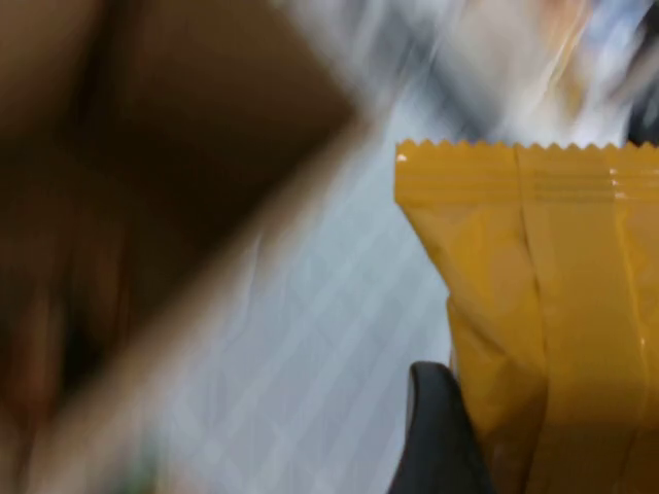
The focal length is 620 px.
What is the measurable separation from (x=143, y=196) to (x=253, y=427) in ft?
0.63

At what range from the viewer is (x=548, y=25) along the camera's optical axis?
75.4 cm

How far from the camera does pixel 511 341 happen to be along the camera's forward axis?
8.7cm

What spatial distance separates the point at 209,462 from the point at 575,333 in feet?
1.28

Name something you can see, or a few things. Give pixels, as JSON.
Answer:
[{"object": "packet", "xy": [547, 310]}]

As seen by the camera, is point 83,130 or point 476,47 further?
point 476,47

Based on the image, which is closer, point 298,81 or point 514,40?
point 298,81

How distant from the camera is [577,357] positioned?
0.280 feet

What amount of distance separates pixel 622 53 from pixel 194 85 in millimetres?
651

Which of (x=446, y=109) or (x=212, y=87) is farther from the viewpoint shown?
(x=446, y=109)

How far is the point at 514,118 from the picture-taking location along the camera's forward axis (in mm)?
794

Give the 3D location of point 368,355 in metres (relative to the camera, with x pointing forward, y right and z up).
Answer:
(0.590, 0.040, -0.096)

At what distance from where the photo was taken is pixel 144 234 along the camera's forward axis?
1.531 feet

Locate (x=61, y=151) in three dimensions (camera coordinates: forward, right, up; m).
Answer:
(0.453, -0.191, 0.075)

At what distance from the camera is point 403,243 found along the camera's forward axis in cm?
73.2

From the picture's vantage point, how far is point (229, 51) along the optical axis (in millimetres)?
352

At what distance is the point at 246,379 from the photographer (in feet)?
1.61

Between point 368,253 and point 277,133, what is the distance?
0.32 metres
